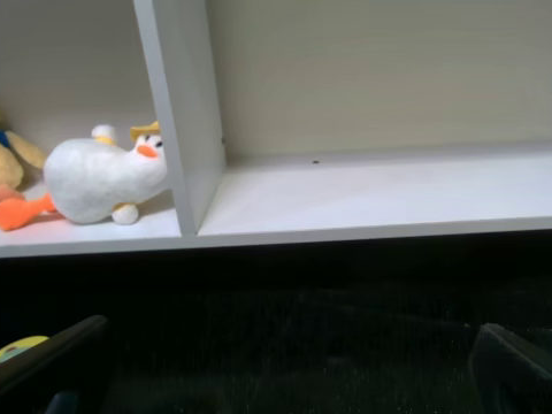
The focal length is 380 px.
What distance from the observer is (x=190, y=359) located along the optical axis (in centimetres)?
31.5

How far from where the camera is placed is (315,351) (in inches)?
12.14

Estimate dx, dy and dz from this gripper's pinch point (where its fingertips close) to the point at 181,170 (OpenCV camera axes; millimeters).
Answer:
(-78, -59, 195)

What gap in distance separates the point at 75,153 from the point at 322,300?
0.257 metres

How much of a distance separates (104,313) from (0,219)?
0.126 meters

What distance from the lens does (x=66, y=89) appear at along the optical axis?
41.8 centimetres

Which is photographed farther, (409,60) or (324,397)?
(409,60)

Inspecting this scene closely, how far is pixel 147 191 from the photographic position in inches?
13.11

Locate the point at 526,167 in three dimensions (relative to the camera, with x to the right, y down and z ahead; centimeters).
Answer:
(26.5, -4.2, 38.4)

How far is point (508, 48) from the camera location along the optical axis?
405mm

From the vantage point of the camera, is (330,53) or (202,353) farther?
(330,53)

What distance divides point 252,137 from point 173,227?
0.174 metres

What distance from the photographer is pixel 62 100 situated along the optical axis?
423 millimetres

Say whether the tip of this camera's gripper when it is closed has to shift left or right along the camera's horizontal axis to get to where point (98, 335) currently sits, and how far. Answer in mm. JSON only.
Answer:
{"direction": "left", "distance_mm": 46}

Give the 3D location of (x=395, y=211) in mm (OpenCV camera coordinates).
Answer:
(105, 4, 326)

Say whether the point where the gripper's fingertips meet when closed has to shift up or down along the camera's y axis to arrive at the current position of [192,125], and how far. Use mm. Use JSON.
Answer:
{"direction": "up", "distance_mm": 100}

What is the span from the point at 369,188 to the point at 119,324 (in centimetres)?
27.5

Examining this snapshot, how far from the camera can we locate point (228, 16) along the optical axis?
1.310ft

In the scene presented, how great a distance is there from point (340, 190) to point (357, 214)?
1.98 inches

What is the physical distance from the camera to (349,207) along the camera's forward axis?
13.33 inches

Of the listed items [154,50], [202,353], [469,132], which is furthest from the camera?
[469,132]

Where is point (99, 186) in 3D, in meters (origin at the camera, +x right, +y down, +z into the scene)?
(-0.148, -0.017, 0.323)

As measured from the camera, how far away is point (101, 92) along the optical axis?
418mm

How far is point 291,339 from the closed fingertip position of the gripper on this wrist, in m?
0.239

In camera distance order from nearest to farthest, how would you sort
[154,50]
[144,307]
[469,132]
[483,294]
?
1. [154,50]
2. [483,294]
3. [144,307]
4. [469,132]

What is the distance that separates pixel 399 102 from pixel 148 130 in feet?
0.913

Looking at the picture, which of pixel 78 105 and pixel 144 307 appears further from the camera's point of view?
pixel 78 105
